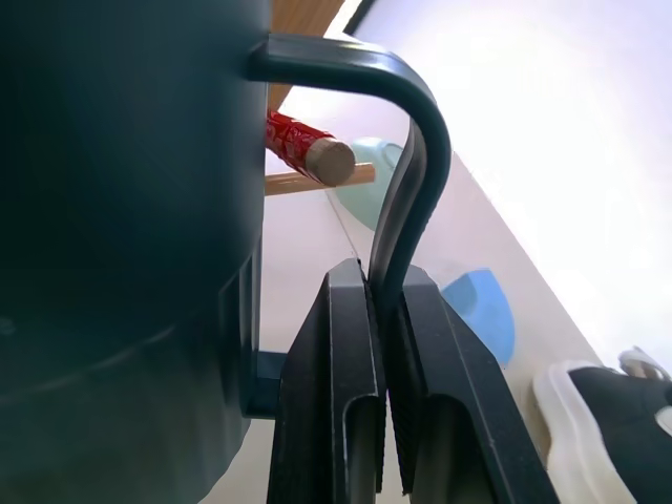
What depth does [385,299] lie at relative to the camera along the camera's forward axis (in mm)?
73

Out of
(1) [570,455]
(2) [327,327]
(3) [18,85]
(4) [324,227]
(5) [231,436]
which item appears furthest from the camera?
(4) [324,227]

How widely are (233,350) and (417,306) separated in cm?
3.5

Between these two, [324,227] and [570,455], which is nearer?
[570,455]

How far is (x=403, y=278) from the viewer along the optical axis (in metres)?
0.072

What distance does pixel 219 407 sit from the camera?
0.083m

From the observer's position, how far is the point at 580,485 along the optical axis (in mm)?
268

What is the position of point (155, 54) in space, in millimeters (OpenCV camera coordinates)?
(-21, -23, 49)

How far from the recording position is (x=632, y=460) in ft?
0.860

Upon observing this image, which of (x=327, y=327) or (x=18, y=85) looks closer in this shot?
(x=18, y=85)

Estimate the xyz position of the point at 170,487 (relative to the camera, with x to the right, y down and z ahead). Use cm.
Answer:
(-3.4, 5.0, 8.6)

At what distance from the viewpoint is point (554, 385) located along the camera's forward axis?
363 millimetres

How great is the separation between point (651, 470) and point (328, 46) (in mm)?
322

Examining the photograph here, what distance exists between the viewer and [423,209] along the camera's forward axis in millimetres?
63

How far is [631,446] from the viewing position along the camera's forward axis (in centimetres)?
26.8

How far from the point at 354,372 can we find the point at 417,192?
28mm

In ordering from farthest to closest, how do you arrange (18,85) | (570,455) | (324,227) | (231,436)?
1. (324,227)
2. (570,455)
3. (231,436)
4. (18,85)

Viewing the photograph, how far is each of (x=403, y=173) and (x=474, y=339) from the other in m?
0.029

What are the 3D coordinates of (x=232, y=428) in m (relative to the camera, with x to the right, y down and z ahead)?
(-0.022, 0.040, 0.093)

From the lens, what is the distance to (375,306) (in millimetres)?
75

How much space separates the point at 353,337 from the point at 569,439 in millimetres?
318

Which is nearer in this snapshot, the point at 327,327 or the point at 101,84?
the point at 101,84
